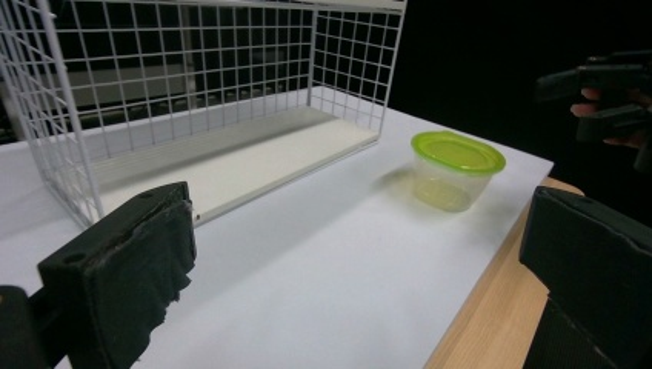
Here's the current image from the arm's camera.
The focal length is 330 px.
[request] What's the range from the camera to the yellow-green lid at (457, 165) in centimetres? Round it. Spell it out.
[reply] Thirty-four centimetres.
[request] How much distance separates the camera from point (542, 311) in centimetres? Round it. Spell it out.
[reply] Twenty-nine centimetres.
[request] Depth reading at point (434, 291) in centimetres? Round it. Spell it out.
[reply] Twenty-seven centimetres.
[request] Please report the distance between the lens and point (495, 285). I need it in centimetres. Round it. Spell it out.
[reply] Thirty-one centimetres.
